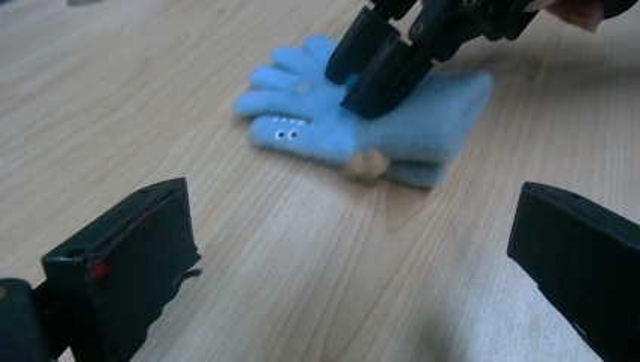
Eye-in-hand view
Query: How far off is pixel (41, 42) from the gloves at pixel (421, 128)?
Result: 0.342 metres.
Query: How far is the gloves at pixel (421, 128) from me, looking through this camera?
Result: 0.138 metres.
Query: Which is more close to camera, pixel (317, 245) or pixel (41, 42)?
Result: Pixel (317, 245).
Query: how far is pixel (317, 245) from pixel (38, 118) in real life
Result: 0.214 metres.
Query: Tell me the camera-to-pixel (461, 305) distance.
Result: 0.121 metres.
